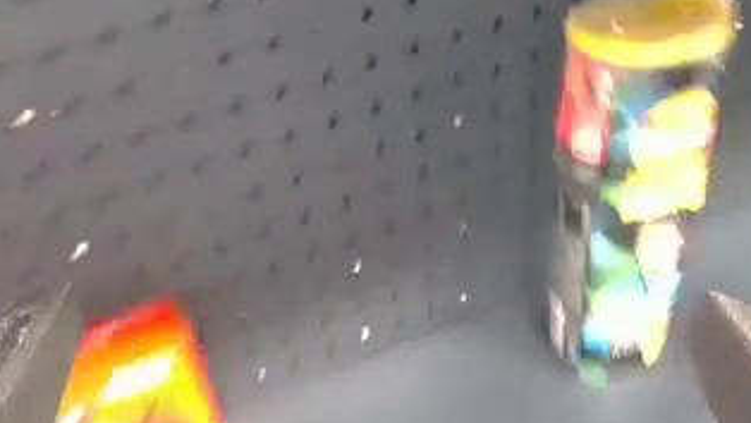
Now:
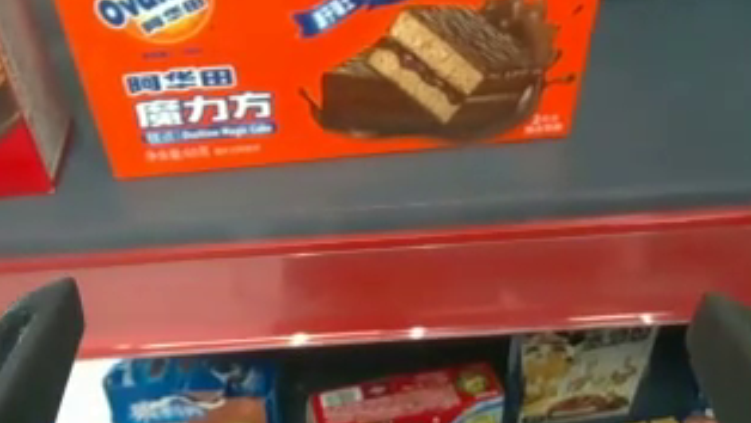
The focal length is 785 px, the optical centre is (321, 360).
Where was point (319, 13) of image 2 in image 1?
out of view
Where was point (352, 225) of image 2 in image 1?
out of view
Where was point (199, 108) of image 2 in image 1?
out of view
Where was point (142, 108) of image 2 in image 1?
out of view
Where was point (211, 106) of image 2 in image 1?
out of view
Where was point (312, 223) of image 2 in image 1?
out of view
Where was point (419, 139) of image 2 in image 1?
out of view
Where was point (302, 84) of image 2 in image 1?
out of view
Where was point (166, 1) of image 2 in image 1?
out of view
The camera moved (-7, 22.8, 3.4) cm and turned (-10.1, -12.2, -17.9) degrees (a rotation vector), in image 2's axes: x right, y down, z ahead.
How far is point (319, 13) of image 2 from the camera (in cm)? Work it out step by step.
Same point in image 1: out of view, so can't triangulate
Depth ≈ 23.9 cm
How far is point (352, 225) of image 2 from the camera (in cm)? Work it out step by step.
Same point in image 1: out of view, so can't triangulate
Depth ≈ 26.4 cm
